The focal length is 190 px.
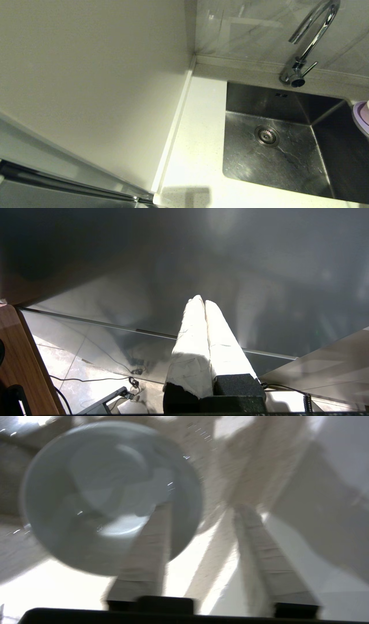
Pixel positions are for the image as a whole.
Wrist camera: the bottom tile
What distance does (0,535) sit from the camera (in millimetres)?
161

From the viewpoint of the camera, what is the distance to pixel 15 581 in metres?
0.188

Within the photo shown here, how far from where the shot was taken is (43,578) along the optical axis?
19.6cm

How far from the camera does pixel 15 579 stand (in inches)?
7.32
